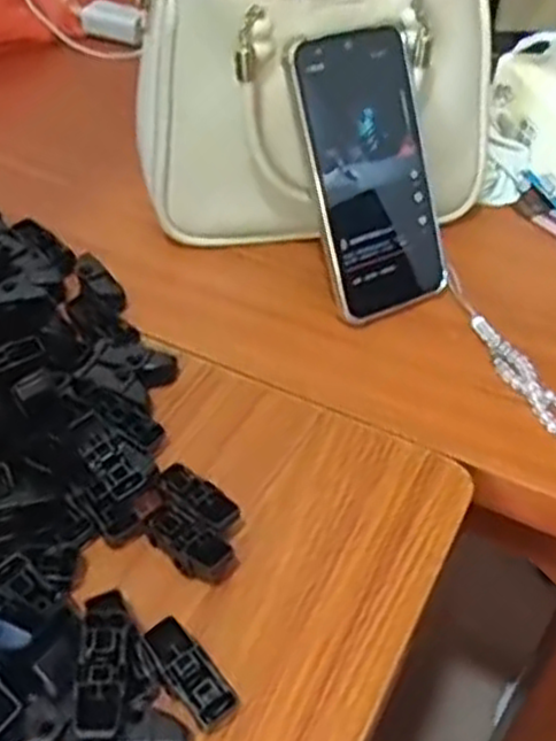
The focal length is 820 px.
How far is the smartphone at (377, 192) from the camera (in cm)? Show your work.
Edge pixels: (342, 31), (396, 310)
Physical size across the view ≈ 17.4 cm
Apparent size = sqrt((396 - 342)^2 + (310 - 31)^2) = 284 px
Depth = focal length * physical size / apparent size = 820 * 17.4 / 284 = 50.2 cm
